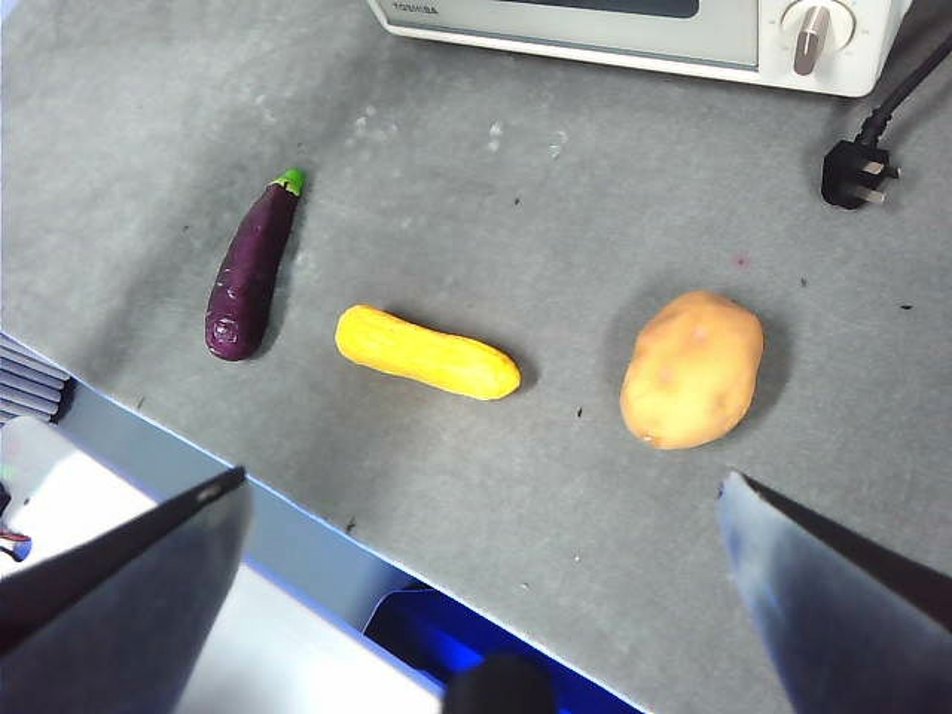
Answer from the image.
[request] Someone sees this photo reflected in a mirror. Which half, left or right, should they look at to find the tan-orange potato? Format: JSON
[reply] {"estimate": "left"}
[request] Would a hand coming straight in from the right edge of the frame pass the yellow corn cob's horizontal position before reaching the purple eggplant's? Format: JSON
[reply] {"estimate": "yes"}
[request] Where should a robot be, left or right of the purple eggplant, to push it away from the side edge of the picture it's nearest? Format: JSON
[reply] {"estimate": "left"}
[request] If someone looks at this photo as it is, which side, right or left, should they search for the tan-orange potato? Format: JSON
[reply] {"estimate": "right"}
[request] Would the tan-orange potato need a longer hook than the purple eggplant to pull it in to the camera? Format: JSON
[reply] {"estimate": "no"}
